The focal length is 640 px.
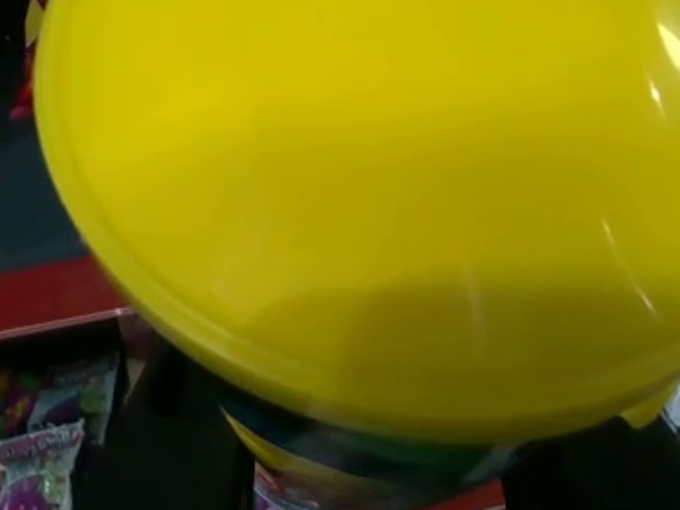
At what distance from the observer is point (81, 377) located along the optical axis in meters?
0.792

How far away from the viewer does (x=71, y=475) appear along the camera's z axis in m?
0.675

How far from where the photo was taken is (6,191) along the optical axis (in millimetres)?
417

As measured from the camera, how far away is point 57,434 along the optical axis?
0.712 metres

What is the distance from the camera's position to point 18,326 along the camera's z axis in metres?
0.362

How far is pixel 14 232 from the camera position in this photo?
38.2 centimetres

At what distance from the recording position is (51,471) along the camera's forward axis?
2.249 ft

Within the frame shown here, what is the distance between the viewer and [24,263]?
1.176 feet
